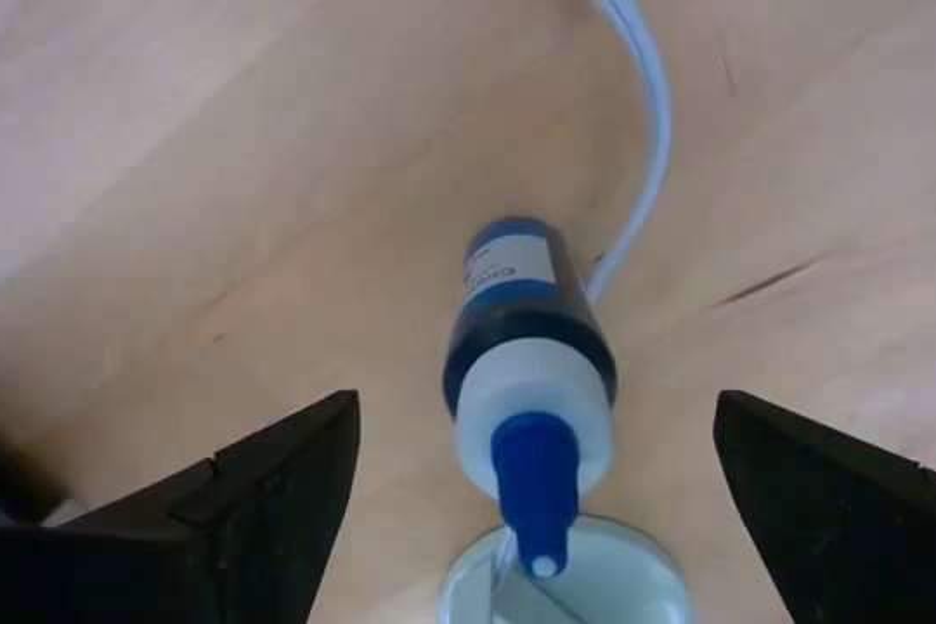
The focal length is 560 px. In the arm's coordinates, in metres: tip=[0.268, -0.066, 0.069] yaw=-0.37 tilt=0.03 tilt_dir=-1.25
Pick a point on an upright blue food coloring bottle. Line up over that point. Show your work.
Upright blue food coloring bottle: pixel (526, 375)
Spot straight below the gripper: (519, 416)
Gap right in the image ≈ 0.000 m
Gap up in the image ≈ 0.015 m
Image right, in the arm's axes = (cos(yaw), sin(yaw)) = (cos(-0.37), sin(-0.37)) = (0.932, -0.362)
Image up, in the arm's axes = (-sin(yaw), cos(yaw)) = (0.362, 0.932)
Move = gap right × image right + gap up × image up = 0.000 × (0.932, -0.362) + 0.015 × (0.362, 0.932) = (0.005, 0.014) m
Goal = tip + move = (0.268, -0.066) + (0.005, 0.014) = (0.273, -0.052) m
Distance to move = √(0.005² + 0.014²) = 0.015 m
Lined up before the move (within 0.02 m)? 0.015 < 0.02, so yes
